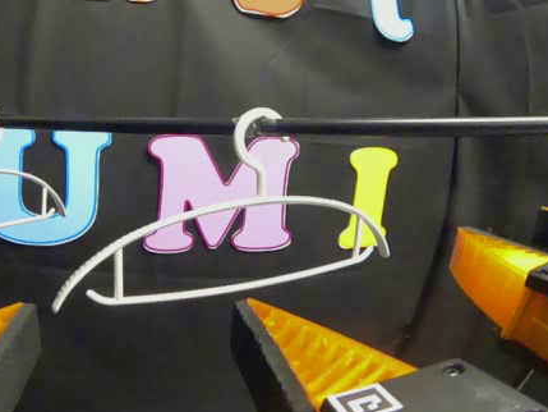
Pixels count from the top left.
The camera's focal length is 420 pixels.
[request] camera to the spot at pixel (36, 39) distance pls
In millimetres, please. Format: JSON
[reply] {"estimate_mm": 727}
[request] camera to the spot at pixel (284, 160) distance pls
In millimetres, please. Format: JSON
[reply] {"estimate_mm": 920}
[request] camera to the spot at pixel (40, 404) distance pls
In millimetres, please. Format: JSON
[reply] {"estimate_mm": 811}
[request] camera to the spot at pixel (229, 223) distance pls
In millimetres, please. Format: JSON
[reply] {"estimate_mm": 903}
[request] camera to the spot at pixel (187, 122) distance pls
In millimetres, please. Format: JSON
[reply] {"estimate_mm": 383}
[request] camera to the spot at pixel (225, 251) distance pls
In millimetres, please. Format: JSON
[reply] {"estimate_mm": 925}
